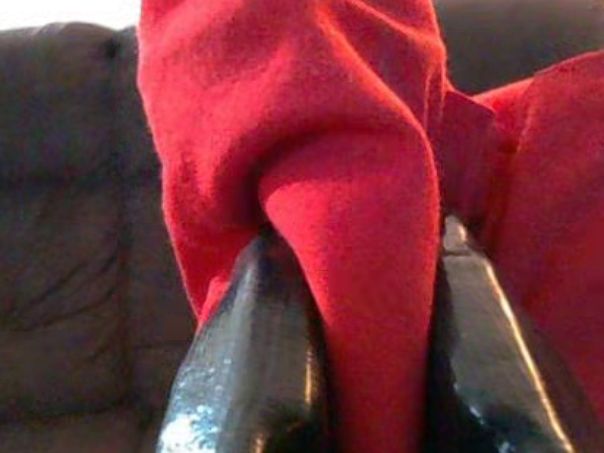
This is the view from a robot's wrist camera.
am i right that the spot at pixel (82, 28) is further from camera than the spot at pixel (396, 232)
Answer: Yep.
Estimate the camera's range to the spot at pixel (551, 230). In m, please.
Answer: 0.101 metres.
The spot at pixel (415, 433) closer than 0.15 metres to the lens?
Answer: Yep.
Give me the depth of the spot at pixel (403, 217). In m, please.
Answer: 0.063 metres.
